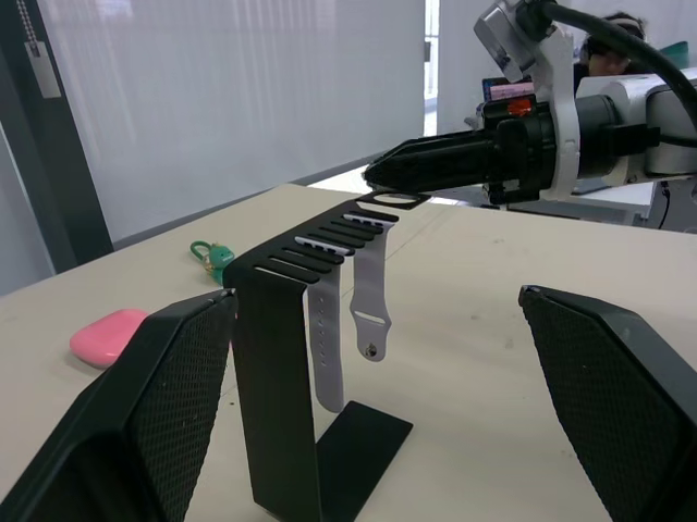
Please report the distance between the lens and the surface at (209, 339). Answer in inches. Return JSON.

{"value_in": 3.3}

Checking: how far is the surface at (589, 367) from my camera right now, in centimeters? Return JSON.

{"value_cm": 7.5}

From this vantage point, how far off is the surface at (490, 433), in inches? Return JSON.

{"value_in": 12.1}

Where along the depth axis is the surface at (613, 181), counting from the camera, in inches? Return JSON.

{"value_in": 10.0}

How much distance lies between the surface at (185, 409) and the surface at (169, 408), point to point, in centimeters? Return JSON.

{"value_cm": 0.6}

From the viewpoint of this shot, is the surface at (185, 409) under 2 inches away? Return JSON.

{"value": false}

